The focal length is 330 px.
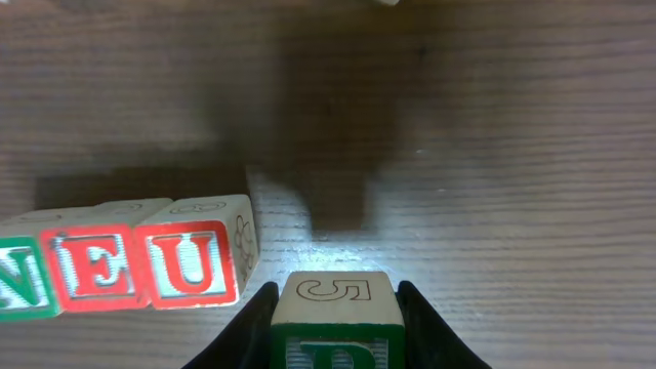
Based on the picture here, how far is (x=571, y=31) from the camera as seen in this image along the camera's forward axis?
11.6cm

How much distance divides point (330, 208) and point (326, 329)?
65 millimetres

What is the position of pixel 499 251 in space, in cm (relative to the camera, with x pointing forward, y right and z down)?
(13.5, 6.9, 2.7)

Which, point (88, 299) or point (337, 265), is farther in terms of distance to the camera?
point (337, 265)

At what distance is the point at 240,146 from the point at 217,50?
1.37 inches

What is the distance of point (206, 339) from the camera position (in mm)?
148

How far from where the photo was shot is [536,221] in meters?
0.132

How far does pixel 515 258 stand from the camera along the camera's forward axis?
0.136m

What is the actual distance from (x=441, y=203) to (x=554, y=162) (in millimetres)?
45

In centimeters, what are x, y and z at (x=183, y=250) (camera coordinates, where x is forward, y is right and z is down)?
(10.5, -4.6, 2.1)

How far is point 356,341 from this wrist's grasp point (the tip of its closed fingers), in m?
0.025

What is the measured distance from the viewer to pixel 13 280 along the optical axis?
0.108m

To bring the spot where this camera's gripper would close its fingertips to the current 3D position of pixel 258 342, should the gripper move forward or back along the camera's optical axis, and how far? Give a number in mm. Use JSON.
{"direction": "back", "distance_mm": 26}

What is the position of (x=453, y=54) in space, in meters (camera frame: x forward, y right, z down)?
(0.118, 0.044, -0.046)

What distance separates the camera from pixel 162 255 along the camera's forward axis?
0.345 feet

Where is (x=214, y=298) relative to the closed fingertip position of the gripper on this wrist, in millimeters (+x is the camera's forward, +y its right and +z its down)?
(13, -37, 3)

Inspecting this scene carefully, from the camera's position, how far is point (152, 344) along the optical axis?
0.488 feet

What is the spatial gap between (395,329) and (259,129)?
85 mm

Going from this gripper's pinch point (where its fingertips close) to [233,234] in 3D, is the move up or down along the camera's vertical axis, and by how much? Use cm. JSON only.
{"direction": "up", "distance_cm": 1.7}

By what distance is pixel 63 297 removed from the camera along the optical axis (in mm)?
109

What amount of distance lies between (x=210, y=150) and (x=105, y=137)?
0.135 ft

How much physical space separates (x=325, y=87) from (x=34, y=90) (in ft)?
0.357

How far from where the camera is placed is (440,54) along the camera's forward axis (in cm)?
11.8
